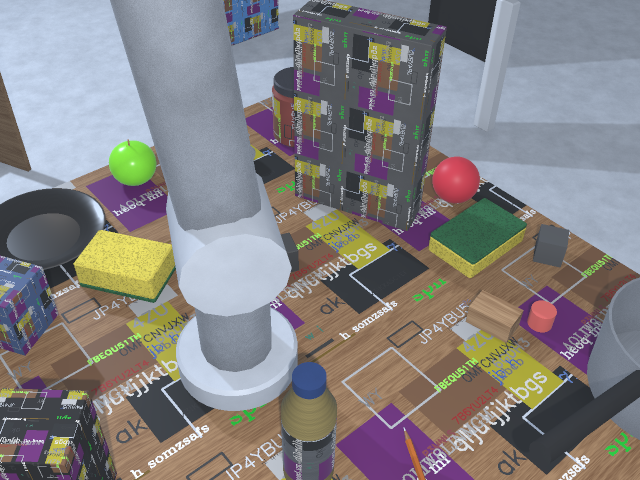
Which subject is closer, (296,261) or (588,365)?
(588,365)

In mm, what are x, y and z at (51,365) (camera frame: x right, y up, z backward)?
(-304, -142, -810)

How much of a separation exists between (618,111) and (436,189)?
5.393 feet

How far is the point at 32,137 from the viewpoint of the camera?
2223mm

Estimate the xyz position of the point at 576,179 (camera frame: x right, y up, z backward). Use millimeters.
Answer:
(755, 178, -2106)

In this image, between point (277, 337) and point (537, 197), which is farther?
point (537, 197)

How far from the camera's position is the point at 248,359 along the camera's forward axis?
2.478 ft

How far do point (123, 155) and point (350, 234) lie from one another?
33.9cm

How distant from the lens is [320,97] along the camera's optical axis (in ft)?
2.983

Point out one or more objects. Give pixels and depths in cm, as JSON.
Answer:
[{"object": "bottle", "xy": [308, 425], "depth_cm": 62.7}, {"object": "block", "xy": [494, 316], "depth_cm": 83.7}]

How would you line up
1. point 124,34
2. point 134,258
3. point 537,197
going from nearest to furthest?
point 124,34, point 134,258, point 537,197

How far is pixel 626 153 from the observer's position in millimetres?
2207

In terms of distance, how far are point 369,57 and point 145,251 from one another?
36.2cm

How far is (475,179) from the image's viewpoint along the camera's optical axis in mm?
994

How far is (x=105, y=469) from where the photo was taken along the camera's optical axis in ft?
2.211

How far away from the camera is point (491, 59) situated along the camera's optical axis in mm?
2134

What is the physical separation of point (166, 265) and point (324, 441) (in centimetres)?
34.7

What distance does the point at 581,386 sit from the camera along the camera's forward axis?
31.46 inches
